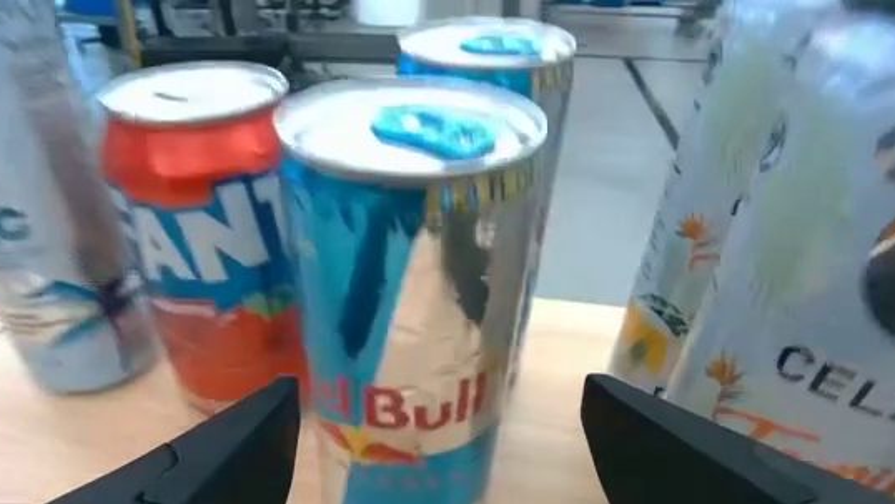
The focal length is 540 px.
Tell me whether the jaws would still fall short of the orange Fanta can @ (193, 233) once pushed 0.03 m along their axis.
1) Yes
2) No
1

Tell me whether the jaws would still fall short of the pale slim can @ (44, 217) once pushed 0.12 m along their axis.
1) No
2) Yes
1

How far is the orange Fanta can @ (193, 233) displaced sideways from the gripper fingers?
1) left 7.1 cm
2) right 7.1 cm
1

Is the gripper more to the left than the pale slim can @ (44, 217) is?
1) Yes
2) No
2

